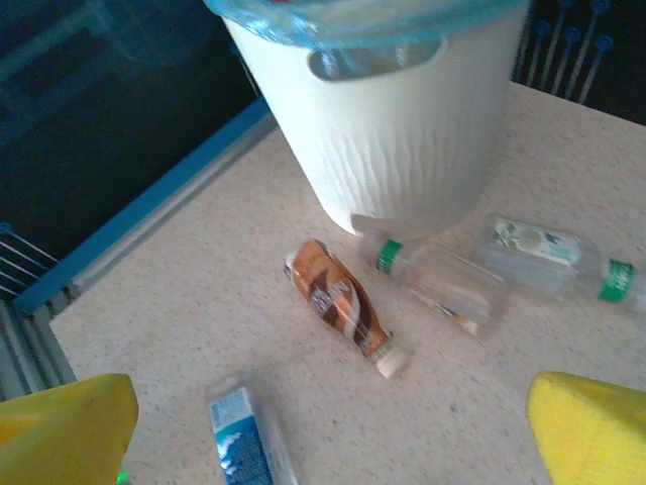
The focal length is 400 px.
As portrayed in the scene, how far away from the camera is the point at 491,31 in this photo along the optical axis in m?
0.262

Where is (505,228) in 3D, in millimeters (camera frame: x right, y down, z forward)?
(179, -18, 391)

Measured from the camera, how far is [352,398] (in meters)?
0.397

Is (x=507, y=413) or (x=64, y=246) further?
(x=64, y=246)

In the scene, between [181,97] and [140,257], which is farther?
[181,97]

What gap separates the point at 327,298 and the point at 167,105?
0.415 m

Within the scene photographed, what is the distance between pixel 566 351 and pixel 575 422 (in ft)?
1.166

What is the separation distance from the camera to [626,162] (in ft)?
1.518

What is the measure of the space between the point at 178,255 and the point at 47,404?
1.636 ft

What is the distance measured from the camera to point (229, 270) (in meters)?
0.515

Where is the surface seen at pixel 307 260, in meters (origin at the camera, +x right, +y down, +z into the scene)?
(-0.018, 0.014, 0.421)

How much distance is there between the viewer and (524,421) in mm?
353

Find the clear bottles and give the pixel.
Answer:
(436, 281)

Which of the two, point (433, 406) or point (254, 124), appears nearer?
point (433, 406)

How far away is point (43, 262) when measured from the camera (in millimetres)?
598

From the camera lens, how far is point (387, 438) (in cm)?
37.2

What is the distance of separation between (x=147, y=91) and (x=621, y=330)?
65.2 cm

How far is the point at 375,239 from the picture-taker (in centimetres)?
43.3
